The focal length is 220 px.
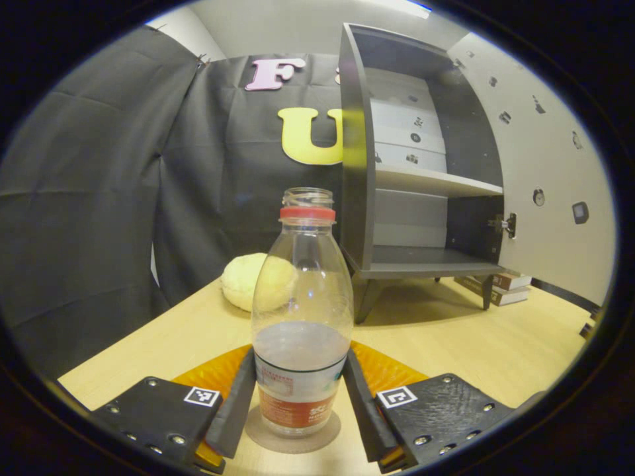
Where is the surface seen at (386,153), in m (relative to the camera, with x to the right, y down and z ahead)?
(0.237, -0.322, 0.632)

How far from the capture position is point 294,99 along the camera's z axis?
2.453 feet

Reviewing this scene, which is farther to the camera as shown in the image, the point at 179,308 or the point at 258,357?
the point at 179,308

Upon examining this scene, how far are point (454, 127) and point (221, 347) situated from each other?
931 mm

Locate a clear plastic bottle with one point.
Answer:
(301, 317)

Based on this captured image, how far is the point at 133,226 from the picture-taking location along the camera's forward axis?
551mm

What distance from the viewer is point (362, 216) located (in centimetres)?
38.2

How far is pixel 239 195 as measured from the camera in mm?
739

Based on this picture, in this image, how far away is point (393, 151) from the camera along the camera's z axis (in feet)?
2.071

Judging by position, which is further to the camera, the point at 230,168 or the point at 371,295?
the point at 230,168

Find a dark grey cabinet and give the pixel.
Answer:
[356, 165]

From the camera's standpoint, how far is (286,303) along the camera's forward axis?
9.4 centimetres

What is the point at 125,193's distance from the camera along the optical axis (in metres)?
0.501

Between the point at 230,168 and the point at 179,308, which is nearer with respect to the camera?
the point at 179,308

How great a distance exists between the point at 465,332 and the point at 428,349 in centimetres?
12.0

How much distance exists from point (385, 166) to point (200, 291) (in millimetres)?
542

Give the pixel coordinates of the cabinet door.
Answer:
[540, 165]

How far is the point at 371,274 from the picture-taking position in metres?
0.347

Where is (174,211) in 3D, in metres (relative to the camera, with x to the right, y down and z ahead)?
(-0.561, -0.125, 0.696)

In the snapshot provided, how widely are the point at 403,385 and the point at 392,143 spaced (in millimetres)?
744
